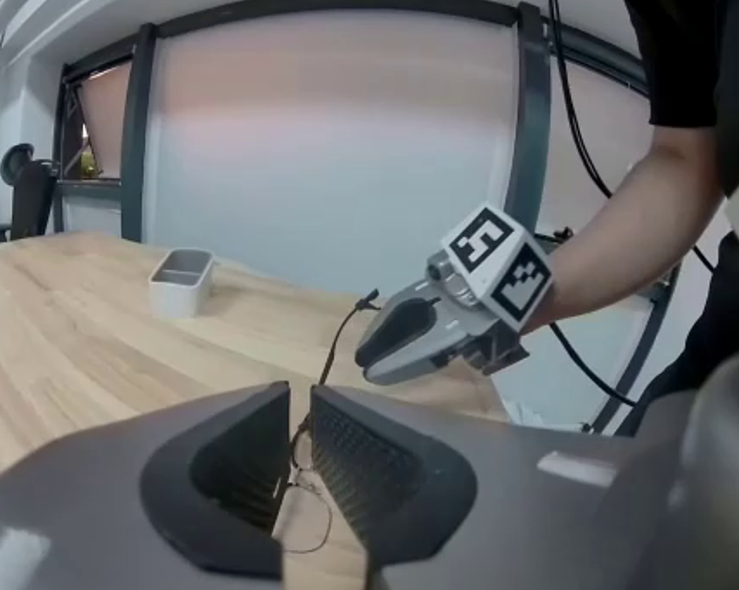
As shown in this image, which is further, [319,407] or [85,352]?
[85,352]

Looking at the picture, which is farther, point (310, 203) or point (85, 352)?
point (310, 203)

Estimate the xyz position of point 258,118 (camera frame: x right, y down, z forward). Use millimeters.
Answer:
(-425, -732, 860)

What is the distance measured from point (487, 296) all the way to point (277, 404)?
16.9 centimetres

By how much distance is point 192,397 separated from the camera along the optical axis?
24.4 centimetres

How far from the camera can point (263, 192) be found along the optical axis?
96.9 centimetres

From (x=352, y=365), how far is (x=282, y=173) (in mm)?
869

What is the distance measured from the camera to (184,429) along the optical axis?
63 mm

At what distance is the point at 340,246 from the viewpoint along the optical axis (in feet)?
3.39

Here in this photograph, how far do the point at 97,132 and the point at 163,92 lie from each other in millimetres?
754

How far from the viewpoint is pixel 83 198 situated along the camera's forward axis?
3.219ft

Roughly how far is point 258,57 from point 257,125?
315 mm

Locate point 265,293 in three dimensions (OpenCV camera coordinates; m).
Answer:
(-0.228, 0.000, 0.549)

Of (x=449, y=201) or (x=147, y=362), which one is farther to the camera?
(x=449, y=201)

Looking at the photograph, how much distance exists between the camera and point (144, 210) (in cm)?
101.0

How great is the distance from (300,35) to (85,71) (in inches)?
59.00

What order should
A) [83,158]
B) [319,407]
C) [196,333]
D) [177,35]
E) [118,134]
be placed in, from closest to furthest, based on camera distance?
[319,407] → [196,333] → [177,35] → [118,134] → [83,158]

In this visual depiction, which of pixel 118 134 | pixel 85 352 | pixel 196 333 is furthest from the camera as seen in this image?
pixel 118 134

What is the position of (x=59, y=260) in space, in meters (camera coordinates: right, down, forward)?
(-0.809, -0.064, 0.384)

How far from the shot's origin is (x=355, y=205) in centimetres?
97.4

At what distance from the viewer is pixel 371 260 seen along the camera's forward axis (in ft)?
3.44

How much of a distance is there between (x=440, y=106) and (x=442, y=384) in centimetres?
94.2

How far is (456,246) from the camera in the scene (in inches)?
9.90
